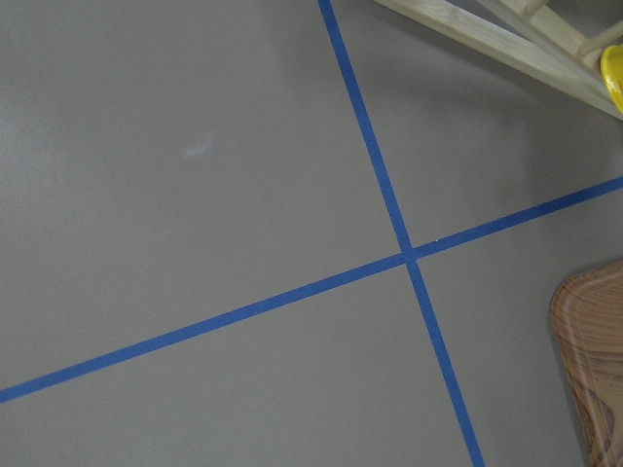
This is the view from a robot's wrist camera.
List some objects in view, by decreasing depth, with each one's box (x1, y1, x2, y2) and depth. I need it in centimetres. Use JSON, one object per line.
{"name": "brown wooden tray", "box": [551, 262, 623, 467], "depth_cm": 38.1}
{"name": "wooden dish rack", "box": [375, 0, 623, 121], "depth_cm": 34.2}
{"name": "yellow plate", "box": [601, 45, 623, 113], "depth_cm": 33.2}

